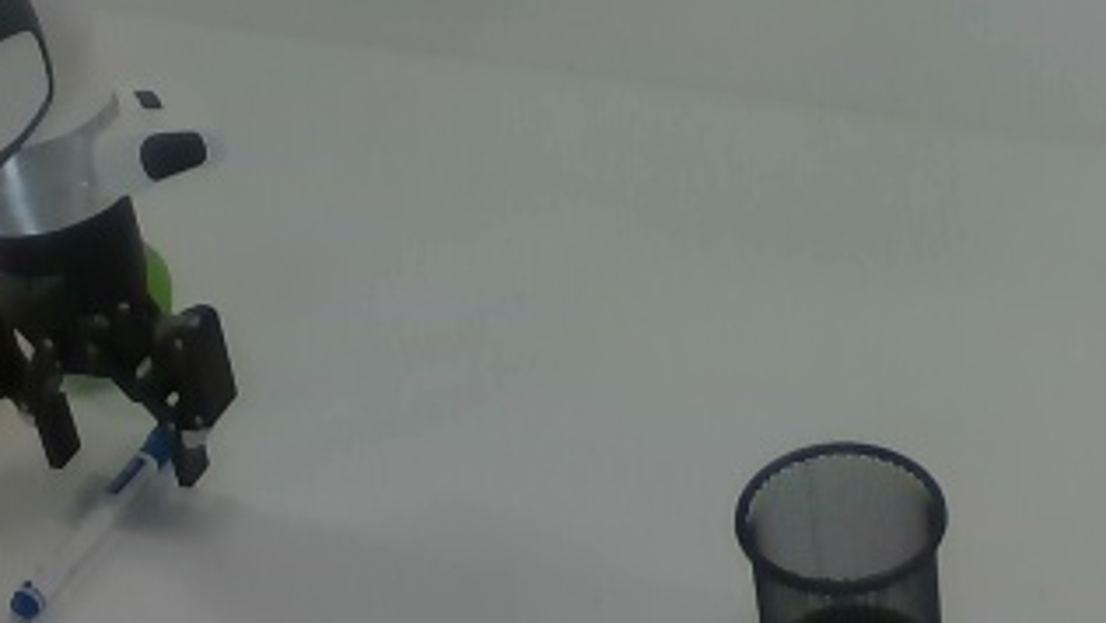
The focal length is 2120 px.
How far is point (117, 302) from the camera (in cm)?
104.6
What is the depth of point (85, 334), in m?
1.070
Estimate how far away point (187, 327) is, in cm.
105.0
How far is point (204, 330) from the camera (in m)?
1.061
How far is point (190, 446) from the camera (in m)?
1.095
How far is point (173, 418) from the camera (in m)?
1.080
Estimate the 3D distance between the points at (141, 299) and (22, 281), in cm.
6.2
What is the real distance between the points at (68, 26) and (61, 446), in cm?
27.0
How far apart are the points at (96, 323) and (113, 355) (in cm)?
1.8
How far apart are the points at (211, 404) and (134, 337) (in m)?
0.053
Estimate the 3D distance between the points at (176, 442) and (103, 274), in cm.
10.8
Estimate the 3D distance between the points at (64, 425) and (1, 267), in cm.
14.0
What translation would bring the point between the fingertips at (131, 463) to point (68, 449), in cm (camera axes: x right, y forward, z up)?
-3.6, 1.1, 0.6
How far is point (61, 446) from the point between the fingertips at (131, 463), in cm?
4.0
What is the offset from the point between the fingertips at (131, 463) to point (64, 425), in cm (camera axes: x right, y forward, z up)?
-3.7, 0.7, 2.0
